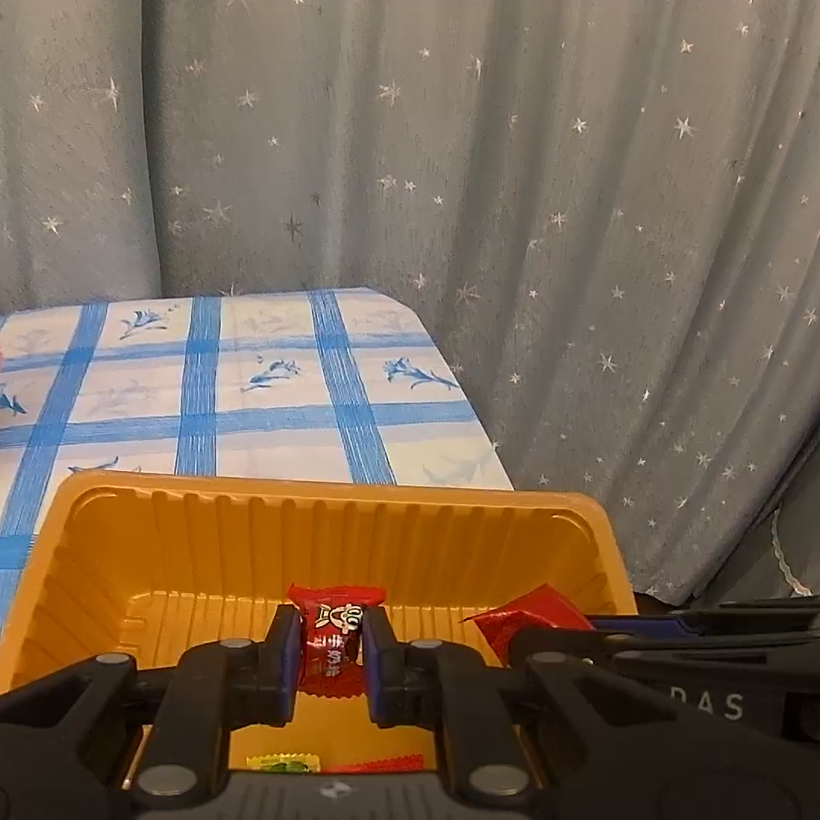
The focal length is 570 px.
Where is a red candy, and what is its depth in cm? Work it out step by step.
Pixel: (334, 611)
Endpoints: (335, 696), (336, 586)
Apparent span = sqrt((336 - 335)**2 + (696 - 586)**2) = 110 px
True span ~ 2.9 cm
Depth = focal length * true span / apparent span = 570 * 2.9 / 110 = 15.0 cm
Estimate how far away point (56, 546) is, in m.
0.23
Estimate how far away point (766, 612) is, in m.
0.15
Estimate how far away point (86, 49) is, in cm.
34.7
